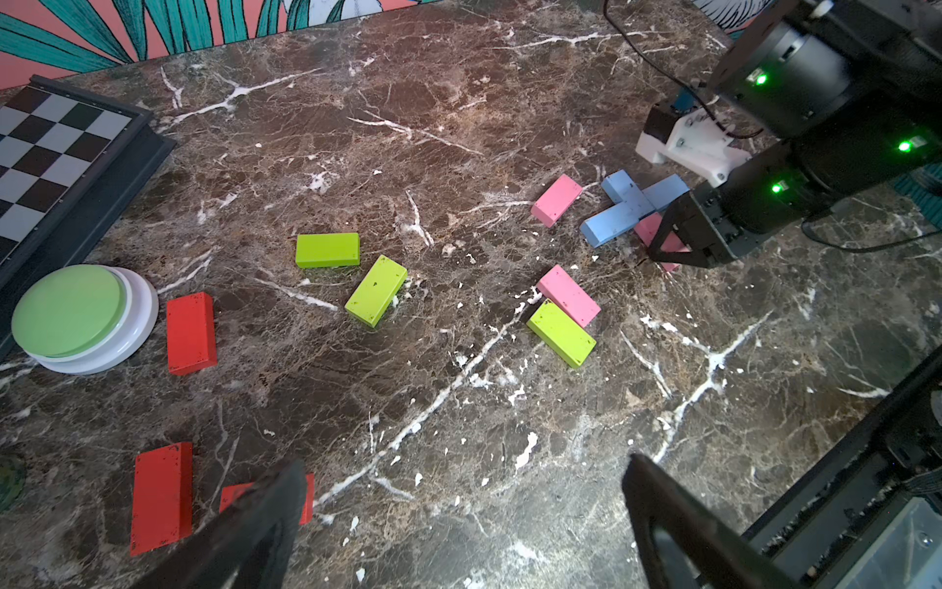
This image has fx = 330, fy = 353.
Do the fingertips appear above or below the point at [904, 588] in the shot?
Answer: above
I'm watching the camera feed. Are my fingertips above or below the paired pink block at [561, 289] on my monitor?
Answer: below
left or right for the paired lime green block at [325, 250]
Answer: left
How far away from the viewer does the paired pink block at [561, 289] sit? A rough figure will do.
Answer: 332 mm
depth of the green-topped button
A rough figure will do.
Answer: 264 mm
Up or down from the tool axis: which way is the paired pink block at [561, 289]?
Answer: down
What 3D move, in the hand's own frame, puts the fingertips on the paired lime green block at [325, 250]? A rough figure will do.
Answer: left by 133 mm, down by 28 mm, forward by 239 mm
